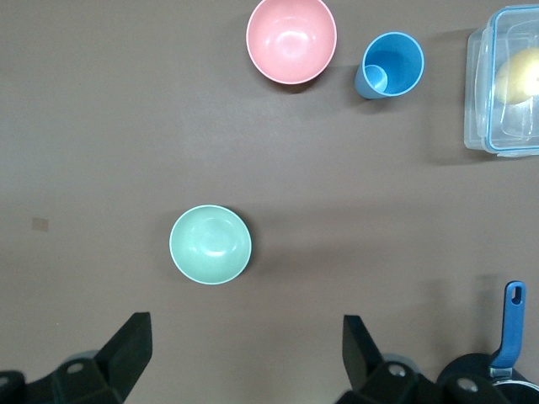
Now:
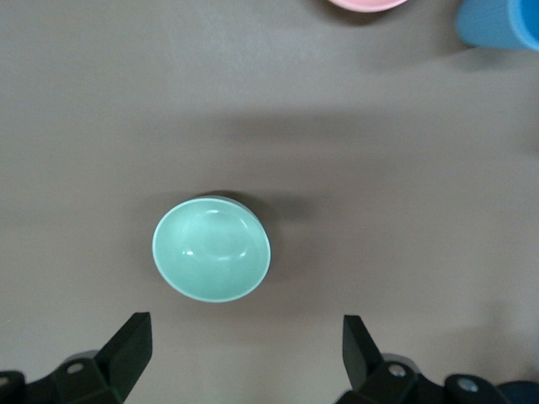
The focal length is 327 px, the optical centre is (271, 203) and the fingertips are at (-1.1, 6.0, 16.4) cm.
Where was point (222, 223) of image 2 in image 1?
[218, 226]
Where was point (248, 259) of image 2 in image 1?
[237, 251]
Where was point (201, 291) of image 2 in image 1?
[204, 277]
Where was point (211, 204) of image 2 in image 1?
[210, 212]
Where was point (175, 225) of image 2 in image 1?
[185, 227]
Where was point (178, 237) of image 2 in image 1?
[188, 237]
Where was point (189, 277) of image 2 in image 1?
[195, 267]
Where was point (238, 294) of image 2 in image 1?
[230, 277]
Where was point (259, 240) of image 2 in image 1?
[243, 236]
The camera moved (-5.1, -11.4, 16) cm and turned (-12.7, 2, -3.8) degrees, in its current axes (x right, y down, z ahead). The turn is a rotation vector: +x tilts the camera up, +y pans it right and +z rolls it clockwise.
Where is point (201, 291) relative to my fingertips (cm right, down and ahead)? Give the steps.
In image 1: (204, 277)
Lens distortion: small
Corrected for the turn = (204, 277) rotated by (12.7, -2, 3.8) degrees = (191, 199)
Disparity in y = 199 − 291 = -92 px
Pixels from centre = 199 − 203 = -4 px
Depth = (focal length × move down − pixels from centre × move ahead) / disparity = (327 × (-11.4) − (-4) × 16) / (-92) = (-3727.8 − (-64)) / (-92) = -3663.8 / (-92) = 39.8 cm
Right of the camera = (x − centre x) × depth / focal length = (201 − 271) × 39.8 / 327 = -8.5 cm
Down from the camera = (y − centre y) × depth / focal length = (291 − 203) × 39.8 / 327 = 10.7 cm
From the fingertips = (right, down, depth) − fingertips = (-8.5, 10.7, 39.8) − (-1.1, 6.0, 16.4) = (-7.4, 4.7, 23.4) cm
If I closed now, would that point be between the fingertips? no
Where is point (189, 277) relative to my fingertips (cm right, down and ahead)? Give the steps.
In image 1: (195, 267)
Lens distortion: small
Corrected for the turn = (195, 267) rotated by (12.7, -2, 3.8) degrees = (183, 189)
Disparity in y = 189 − 277 = -88 px
Pixels from centre = 189 − 203 = -14 px
Depth = (focal length × move down − pixels from centre × move ahead) / disparity = (327 × (-11.4) − (-14) × 16) / (-88) = (-3727.8 − (-224)) / (-88) = -3503.8 / (-88) = 39.8 cm
Right of the camera = (x − centre x) × depth / focal length = (189 − 271) × 39.8 / 327 = -10.0 cm
Down from the camera = (y − centre y) × depth / focal length = (277 − 203) × 39.8 / 327 = 9.0 cm
From the fingertips = (right, down, depth) − fingertips = (-10.0, 9.0, 39.8) − (-1.1, 6.0, 16.4) = (-8.9, 3.0, 23.4) cm
If I closed now, would that point be between the fingertips? no
